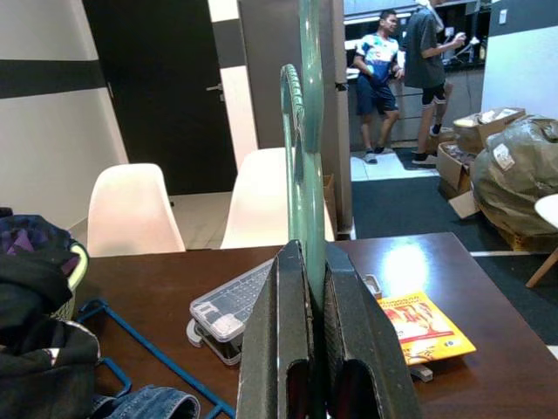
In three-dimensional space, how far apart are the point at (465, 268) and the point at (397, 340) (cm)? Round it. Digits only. 56
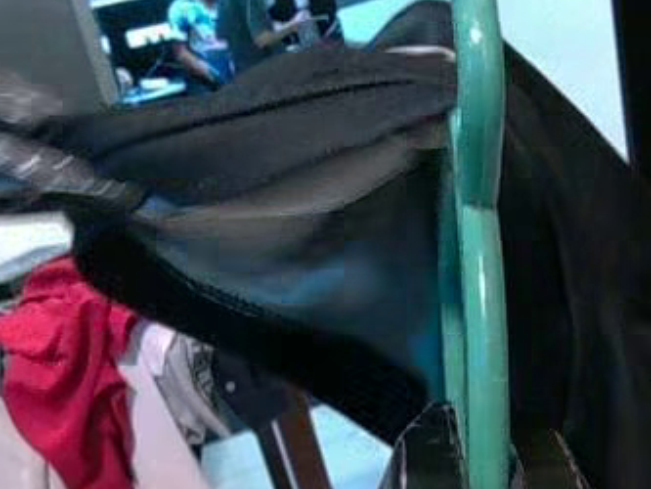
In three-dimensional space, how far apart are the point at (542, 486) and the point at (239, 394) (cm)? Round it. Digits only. 74
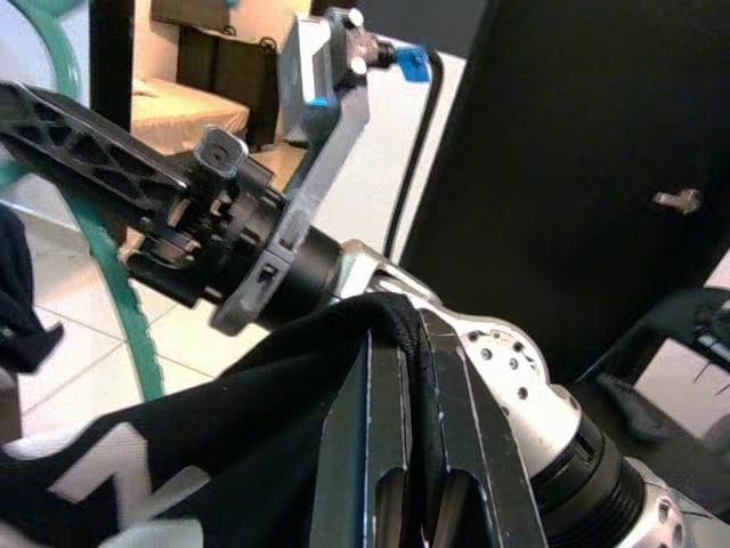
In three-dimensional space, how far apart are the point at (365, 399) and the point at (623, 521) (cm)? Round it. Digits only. 19
